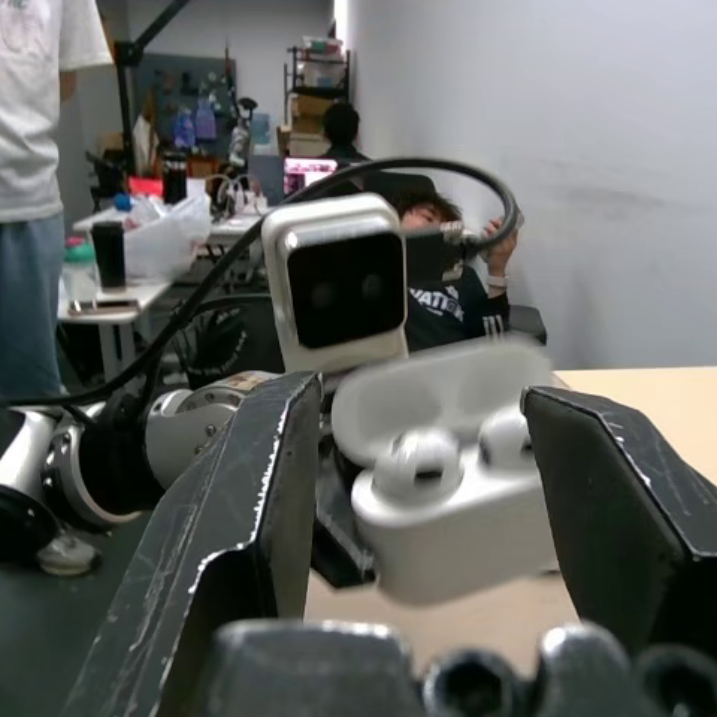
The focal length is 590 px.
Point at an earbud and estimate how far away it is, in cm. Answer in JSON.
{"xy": [417, 471], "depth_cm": 15.1}
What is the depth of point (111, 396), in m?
0.294
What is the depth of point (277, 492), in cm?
6.3
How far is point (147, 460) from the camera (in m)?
0.282
